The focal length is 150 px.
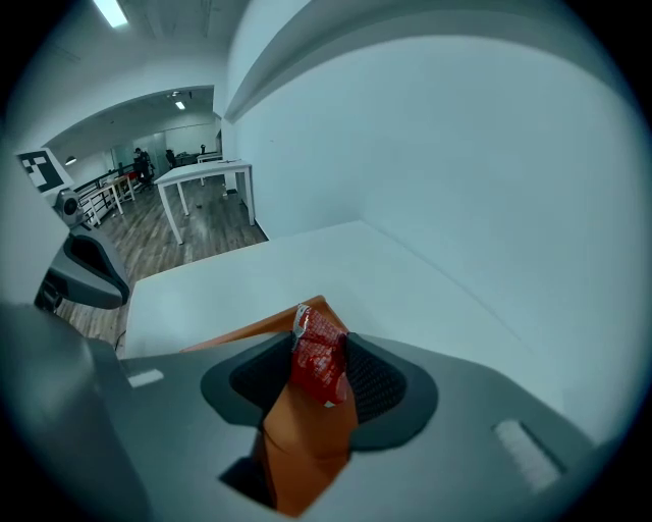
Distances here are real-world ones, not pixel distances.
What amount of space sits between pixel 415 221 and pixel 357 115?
377 millimetres

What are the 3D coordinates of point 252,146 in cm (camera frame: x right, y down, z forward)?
(-74.0, -114.8, 129.1)

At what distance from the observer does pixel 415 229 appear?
36.5cm

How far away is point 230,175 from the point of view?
2639mm

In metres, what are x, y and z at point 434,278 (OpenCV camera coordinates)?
(0.249, 0.047, 0.303)

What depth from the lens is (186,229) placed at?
1660 millimetres

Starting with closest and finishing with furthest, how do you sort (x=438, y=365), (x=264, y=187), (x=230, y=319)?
(x=438, y=365), (x=230, y=319), (x=264, y=187)

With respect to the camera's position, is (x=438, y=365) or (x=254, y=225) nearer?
(x=438, y=365)

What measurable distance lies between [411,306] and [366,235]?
0.23m

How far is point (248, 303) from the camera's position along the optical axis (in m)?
0.21

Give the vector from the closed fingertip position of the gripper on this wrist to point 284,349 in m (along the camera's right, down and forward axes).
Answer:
(-0.020, 0.009, -0.012)

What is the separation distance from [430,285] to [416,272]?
43mm

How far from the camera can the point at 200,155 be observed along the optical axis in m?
3.13

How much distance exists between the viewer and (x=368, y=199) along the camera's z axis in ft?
1.49

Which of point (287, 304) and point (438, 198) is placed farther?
point (438, 198)

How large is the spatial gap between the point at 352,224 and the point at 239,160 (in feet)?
6.89

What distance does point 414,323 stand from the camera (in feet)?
0.71

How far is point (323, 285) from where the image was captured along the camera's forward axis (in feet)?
0.84

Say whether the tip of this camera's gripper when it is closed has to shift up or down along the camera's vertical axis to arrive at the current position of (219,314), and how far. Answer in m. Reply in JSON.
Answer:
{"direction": "down", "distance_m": 0.028}

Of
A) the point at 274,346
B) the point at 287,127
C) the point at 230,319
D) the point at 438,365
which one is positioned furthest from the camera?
the point at 287,127

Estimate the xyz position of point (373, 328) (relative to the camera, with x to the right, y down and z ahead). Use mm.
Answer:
(71, 103, 206)

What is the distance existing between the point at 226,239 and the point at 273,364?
189.6 cm

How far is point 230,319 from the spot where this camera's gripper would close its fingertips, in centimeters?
15.0

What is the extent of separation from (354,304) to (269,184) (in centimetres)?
120.5

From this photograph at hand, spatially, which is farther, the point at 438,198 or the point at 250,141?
the point at 250,141

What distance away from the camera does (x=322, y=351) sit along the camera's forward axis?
3.92 inches

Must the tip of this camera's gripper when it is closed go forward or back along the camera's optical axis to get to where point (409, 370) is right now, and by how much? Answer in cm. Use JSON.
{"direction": "back", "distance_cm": 5.3}
